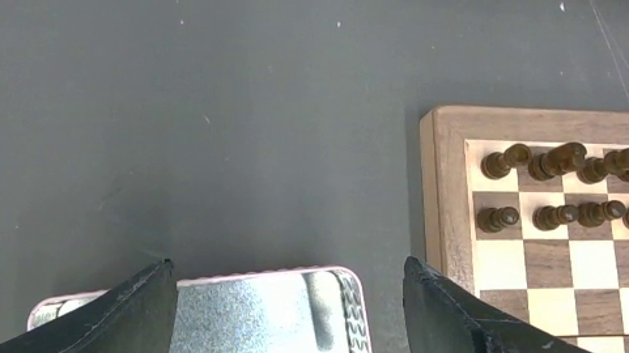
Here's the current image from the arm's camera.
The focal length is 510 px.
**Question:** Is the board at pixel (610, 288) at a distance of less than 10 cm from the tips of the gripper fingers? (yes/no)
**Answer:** no

